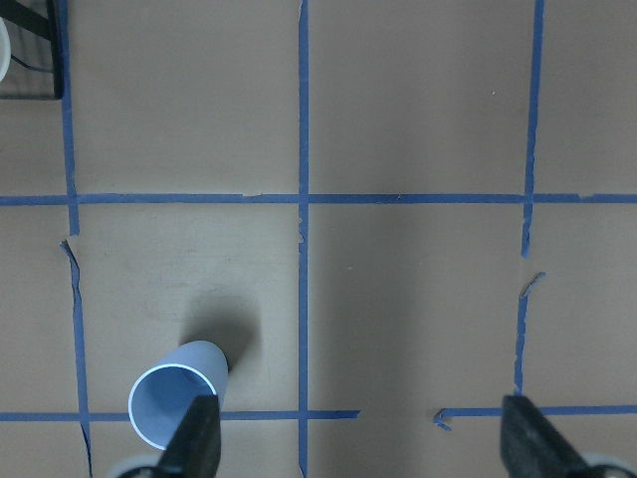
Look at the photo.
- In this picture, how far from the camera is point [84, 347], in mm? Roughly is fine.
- Approx. 497 millimetres
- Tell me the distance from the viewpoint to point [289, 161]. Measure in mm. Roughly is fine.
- Approx. 484 millimetres
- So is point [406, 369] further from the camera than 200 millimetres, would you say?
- Yes
